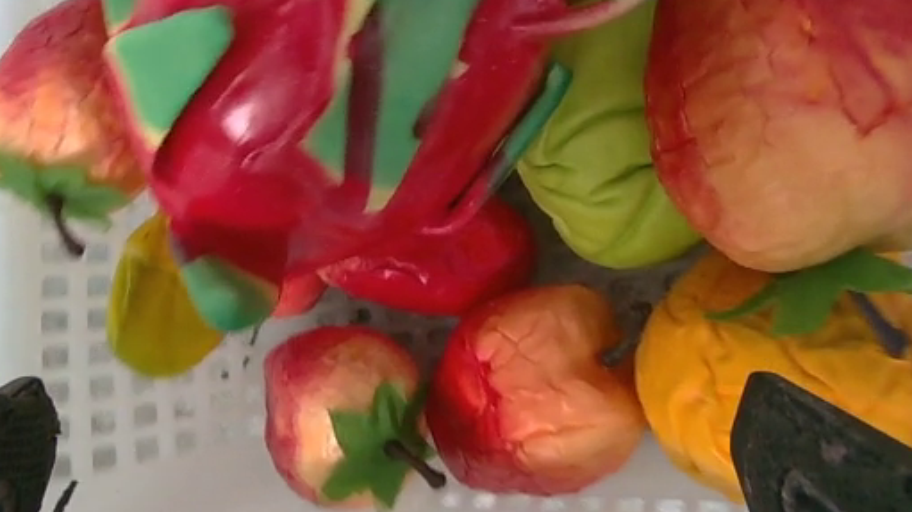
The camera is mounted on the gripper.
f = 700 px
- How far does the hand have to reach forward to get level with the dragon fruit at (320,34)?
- 40mm from the fingertips.
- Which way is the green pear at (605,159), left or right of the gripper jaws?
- Going by the photo, right.
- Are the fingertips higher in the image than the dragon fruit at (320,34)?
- No.
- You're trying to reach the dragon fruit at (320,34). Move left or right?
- Pretty sure it's left.
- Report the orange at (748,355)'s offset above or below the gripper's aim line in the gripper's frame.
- Shift 21mm down.
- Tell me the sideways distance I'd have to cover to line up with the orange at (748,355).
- Something like 70mm right.
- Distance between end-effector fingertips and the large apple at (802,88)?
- That's about 82mm.
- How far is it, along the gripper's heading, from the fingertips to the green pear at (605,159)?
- Around 71mm to go.
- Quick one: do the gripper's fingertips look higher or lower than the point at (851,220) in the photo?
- The gripper's fingertips are lower in the photo.
